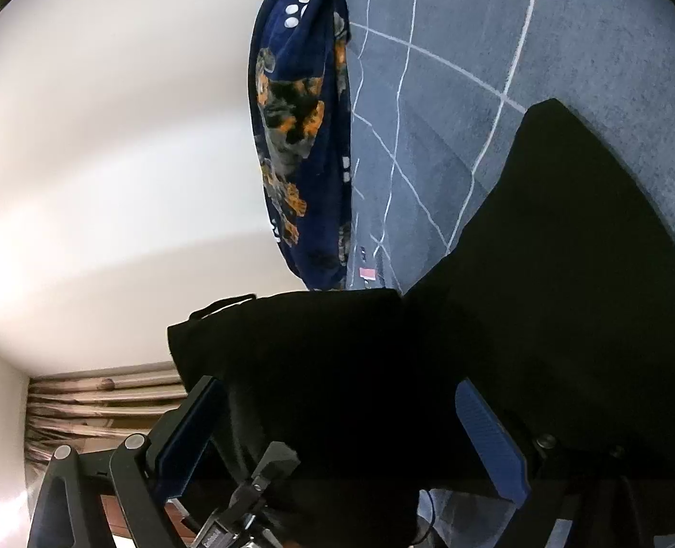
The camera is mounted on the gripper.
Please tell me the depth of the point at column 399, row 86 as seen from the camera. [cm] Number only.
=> 23.1
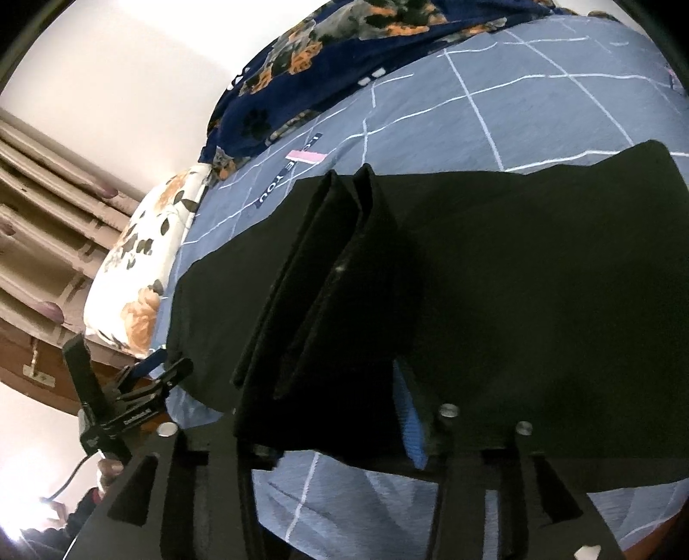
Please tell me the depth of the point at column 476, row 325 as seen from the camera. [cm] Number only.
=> 11.9
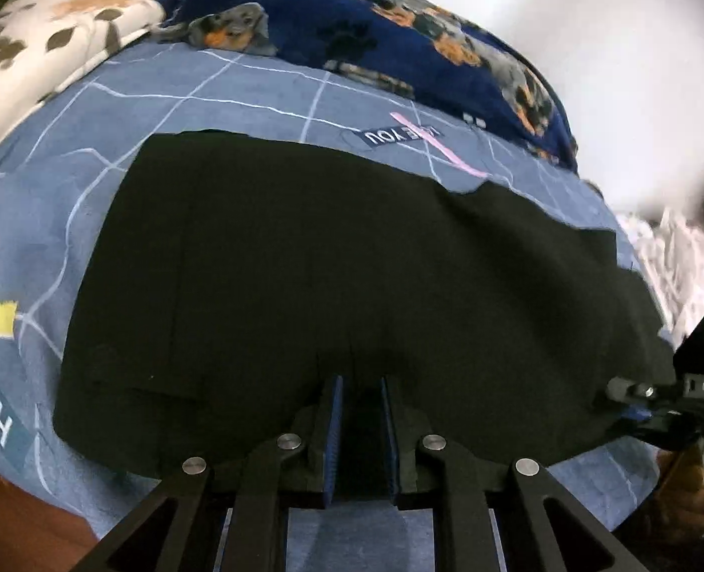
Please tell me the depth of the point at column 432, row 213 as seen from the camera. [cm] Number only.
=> 19.5
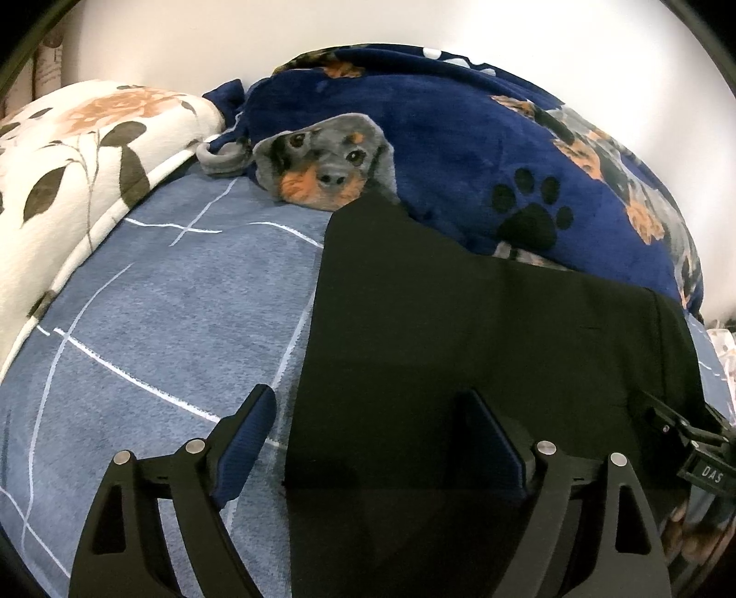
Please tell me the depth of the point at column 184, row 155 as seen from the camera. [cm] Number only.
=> 21.8
